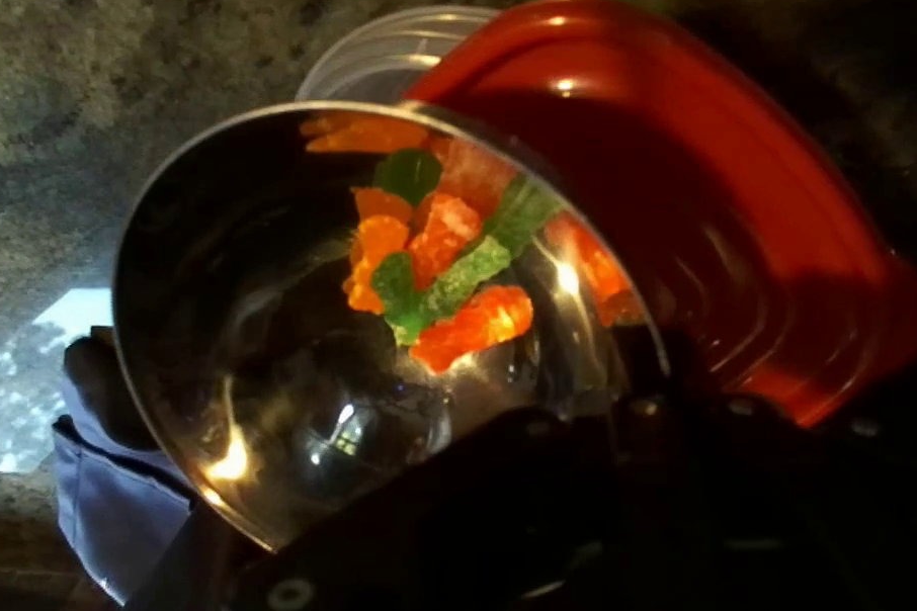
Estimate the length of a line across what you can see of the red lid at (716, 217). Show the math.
True size ≈ 14.3 cm
Endpoints: (501, 14), (883, 375)
Size in pixels = √((883 − 501)² + (375 − 14)²) = 526 px
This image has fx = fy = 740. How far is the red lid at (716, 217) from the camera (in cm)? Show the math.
Distance = focal length × true size / size in pixels = 740 × 14.3 / 526 = 20.1 cm
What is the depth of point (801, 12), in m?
0.254
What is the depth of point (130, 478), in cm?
48.0
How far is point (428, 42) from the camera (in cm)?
20.1
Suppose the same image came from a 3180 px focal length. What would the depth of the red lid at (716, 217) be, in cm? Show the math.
Distance = focal length × true size / size in pixels = 3180 × 14.3 / 526 = 86.5 cm
